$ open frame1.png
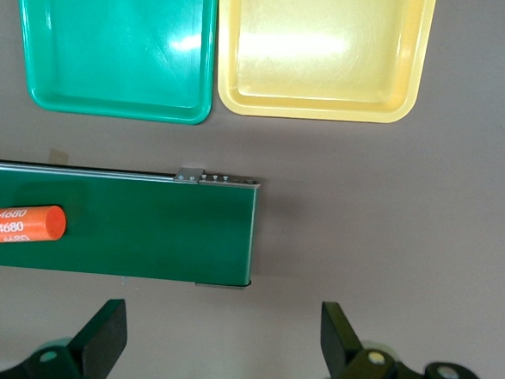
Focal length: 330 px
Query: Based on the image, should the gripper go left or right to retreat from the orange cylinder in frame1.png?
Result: right
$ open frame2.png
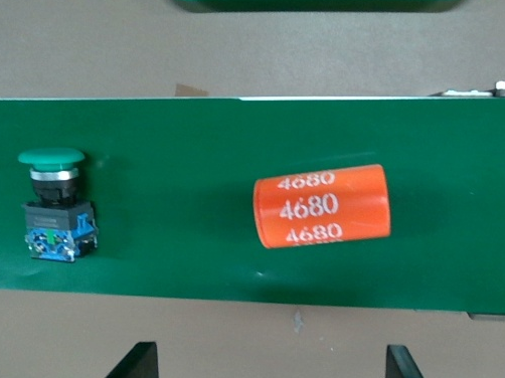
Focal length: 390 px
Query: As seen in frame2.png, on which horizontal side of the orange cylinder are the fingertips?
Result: left
